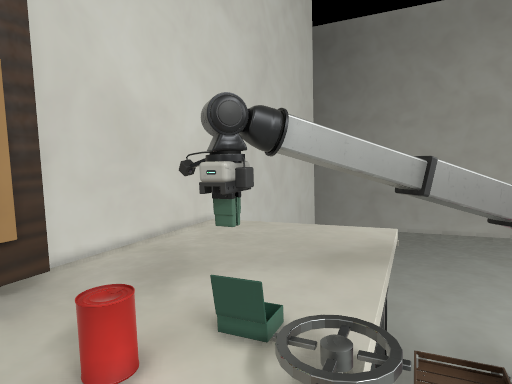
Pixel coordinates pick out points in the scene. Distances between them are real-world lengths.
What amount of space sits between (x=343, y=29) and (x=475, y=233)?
367.2cm

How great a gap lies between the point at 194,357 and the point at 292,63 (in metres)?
2.920

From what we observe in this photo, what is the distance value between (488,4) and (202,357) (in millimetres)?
5826

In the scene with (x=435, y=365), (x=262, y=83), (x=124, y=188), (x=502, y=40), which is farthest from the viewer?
(x=502, y=40)

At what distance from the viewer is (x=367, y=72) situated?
5.239 metres

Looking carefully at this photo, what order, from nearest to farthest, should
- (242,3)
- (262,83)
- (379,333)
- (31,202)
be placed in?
(379,333) < (31,202) < (242,3) < (262,83)

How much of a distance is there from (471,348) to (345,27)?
190.64 inches

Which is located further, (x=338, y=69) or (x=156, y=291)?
(x=338, y=69)

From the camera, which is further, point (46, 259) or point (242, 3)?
point (242, 3)

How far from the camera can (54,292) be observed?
0.833 meters

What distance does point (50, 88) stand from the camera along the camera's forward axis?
1030 millimetres

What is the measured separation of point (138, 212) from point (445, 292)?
106.24 inches

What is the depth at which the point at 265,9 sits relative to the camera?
248.6 cm

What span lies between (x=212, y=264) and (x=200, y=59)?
117.0cm

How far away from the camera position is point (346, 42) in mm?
5330

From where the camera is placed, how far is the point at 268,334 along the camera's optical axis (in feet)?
1.892

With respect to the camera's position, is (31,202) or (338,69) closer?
(31,202)

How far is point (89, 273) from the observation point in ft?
3.194

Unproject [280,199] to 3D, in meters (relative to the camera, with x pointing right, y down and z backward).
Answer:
(0.206, 0.063, -2.815)

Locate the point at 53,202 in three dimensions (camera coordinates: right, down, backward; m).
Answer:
(-0.629, 0.033, -1.043)

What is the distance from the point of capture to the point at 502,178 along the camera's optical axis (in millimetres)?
4628

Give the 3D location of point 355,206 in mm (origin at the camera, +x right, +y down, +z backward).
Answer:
(1633, 238, -5507)

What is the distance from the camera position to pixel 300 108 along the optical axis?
327.4cm
